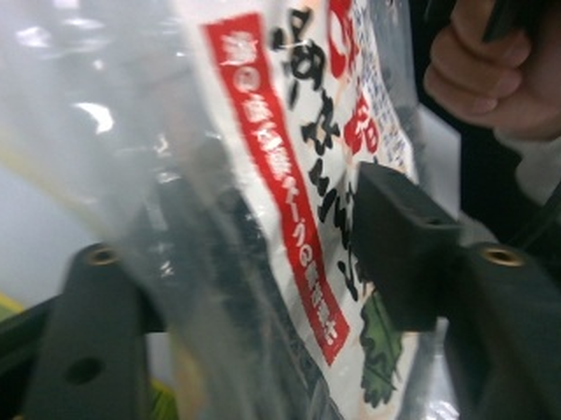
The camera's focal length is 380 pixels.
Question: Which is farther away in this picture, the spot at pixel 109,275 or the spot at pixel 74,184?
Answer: the spot at pixel 74,184

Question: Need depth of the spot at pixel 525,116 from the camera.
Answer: approx. 23.5 cm

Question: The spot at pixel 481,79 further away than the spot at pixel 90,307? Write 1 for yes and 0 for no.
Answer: 1

